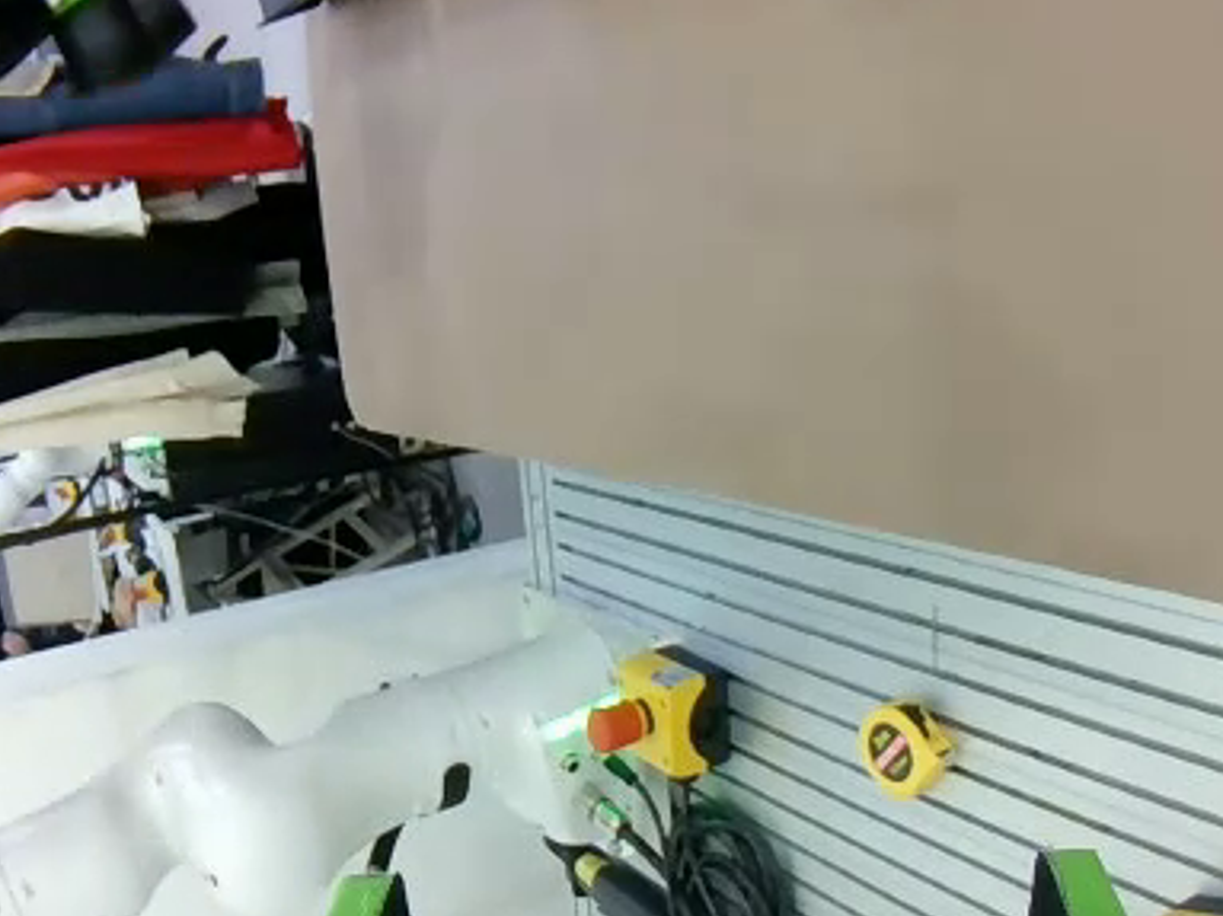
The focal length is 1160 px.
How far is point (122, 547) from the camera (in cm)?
336.9
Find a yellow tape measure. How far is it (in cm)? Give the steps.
Location: (905, 748)
Edge pixels: (872, 710), (930, 782)
Apparent size = sqrt((930 - 872)^2 + (782 - 710)^2) = 92 px
Real size ≈ 5.9 cm
Depth = focal length * real size / apparent size = 1160 * 5.9 / 92 = 74.4 cm
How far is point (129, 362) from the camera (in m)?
1.678
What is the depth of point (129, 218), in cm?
156.3
